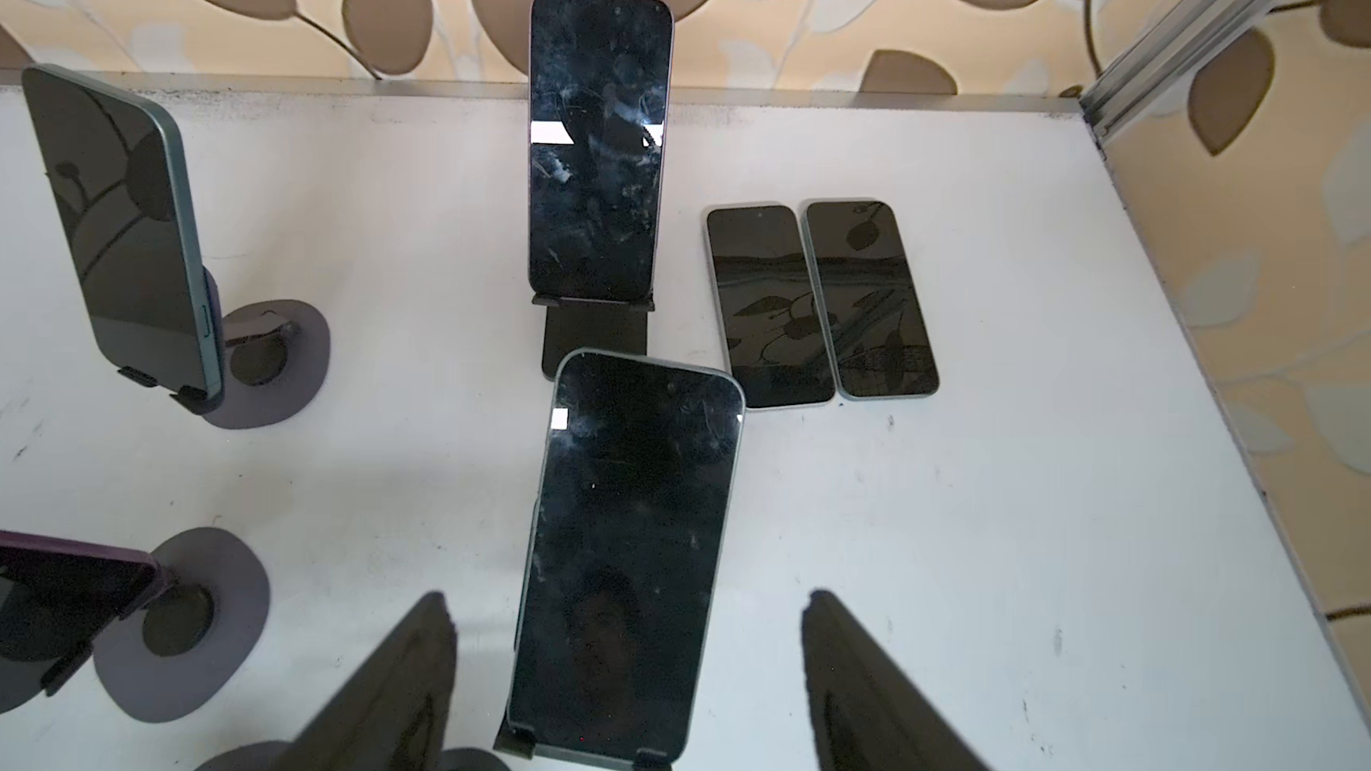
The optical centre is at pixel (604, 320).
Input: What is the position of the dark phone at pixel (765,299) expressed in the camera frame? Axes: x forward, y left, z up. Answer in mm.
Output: (382, -98, 11)
